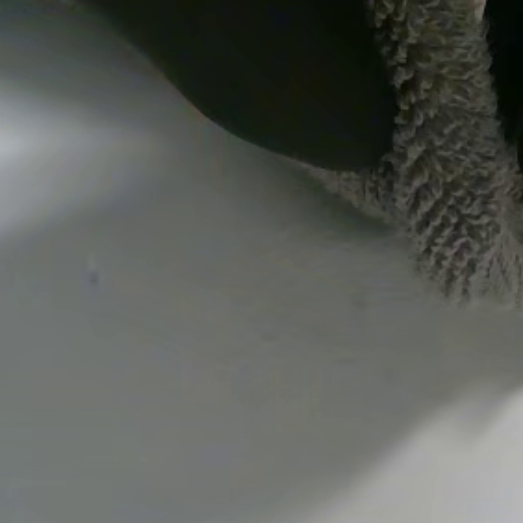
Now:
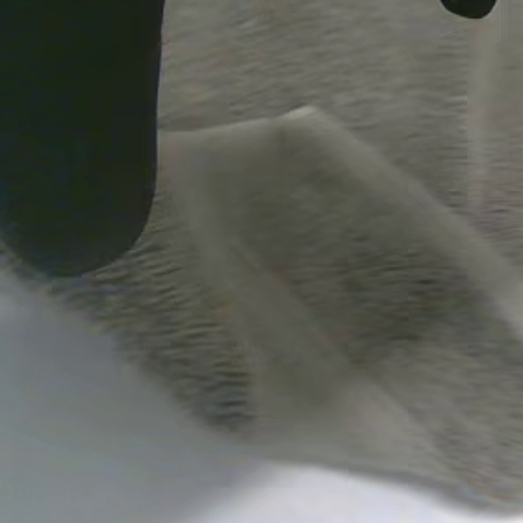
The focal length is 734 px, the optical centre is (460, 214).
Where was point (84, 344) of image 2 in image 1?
[159, 105]
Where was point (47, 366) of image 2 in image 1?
[124, 124]
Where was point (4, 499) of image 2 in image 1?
[105, 243]
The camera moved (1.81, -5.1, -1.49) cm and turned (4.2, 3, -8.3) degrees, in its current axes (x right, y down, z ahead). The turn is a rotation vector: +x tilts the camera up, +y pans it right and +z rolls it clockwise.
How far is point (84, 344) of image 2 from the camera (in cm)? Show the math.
Match in image 1: (159, 105)
Lens distortion: small
Without the rotation = (159, 105) rotated by (-4.2, -3, 8.3) degrees = (132, 112)
Disparity in y = 112 - 344 = -232 px
Pixels from centre = 112 - 214 = -102 px
Depth = (focal length × move down - pixels from centre × move ahead) / disparity = (734 × (-5.1) - (-102) × (-1.49)) / (-232) = (-3743.4 - 151.98) / (-232) = -3895.38 / (-232) = 16.8 cm
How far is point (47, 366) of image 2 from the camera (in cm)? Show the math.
Match in image 1: (124, 124)
Lens distortion: too large to triangulate
Depth ≈ 15.9 cm
